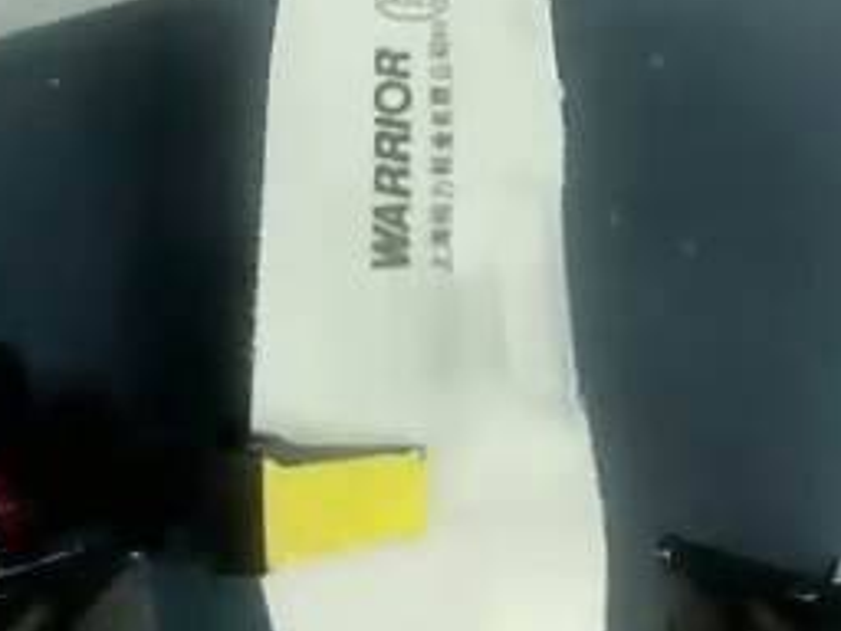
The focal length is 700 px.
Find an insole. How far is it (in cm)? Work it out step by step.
Location: (425, 323)
Endpoints: (254, 367), (569, 348)
Size in pixels = √((569 - 254)² + (367 - 348)²) = 316 px
Physical size ≈ 7.1 cm
Distance = focal length × physical size / size in pixels = 700 × 7.1 / 316 = 15.7 cm
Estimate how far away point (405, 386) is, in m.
0.154
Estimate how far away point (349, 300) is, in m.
0.154
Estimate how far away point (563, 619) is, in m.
0.157
